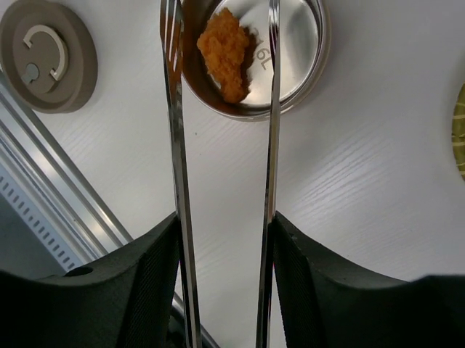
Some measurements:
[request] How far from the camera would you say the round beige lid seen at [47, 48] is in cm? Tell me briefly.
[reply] Close to 29.3 centimeters.
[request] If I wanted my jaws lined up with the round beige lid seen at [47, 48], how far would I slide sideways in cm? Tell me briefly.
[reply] Roughly 18.8 centimeters left.
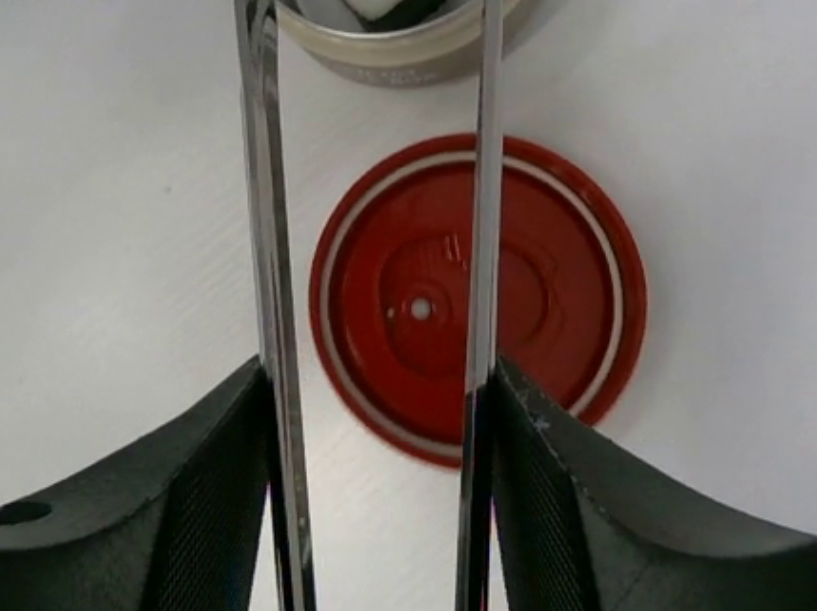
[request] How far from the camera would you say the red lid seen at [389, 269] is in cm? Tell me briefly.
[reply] Close to 26.6 centimeters.
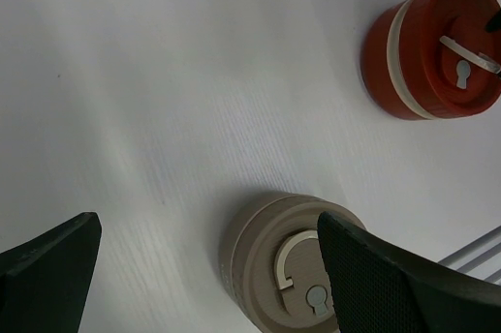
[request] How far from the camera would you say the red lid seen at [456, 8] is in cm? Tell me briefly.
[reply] Close to 31.4 centimeters.
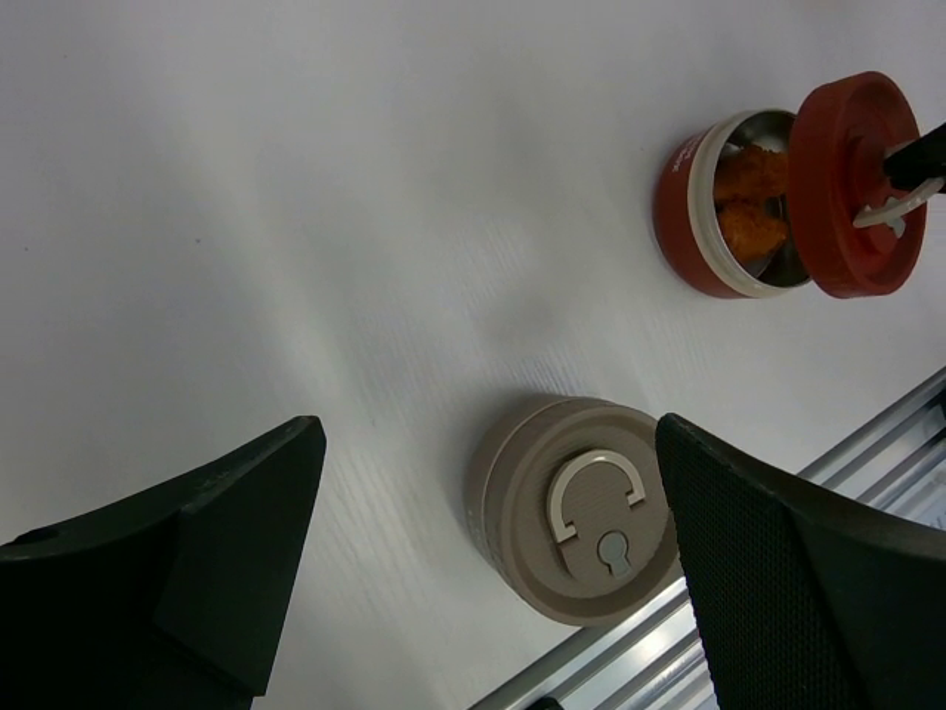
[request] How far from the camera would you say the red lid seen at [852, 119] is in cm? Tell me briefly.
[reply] Close to 28.3 centimeters.
